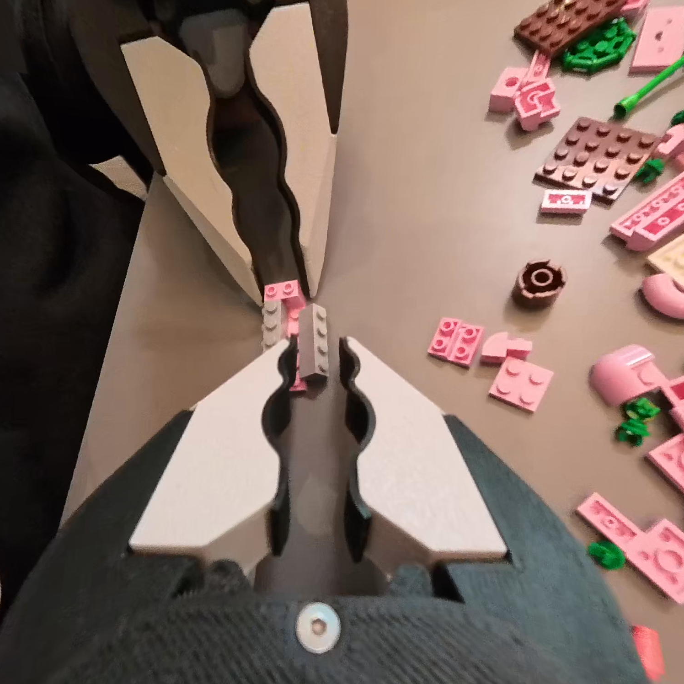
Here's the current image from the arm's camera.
Q1. What depth would a depth sensor at the camera report for the surface at 124,302 (cm)?
A1. roughly 20.5 centimetres

Q2. What depth would a depth sensor at the camera report for the surface at 656,311 (cm)?
A2. roughly 13.9 centimetres

Q3. What depth would a depth sensor at the camera report for the surface at 80,116 (cm)?
A3. roughly 26.5 centimetres

Q4. What depth would a depth sensor at the camera report for the surface at 581,541 (cm)?
A4. roughly 11.7 centimetres

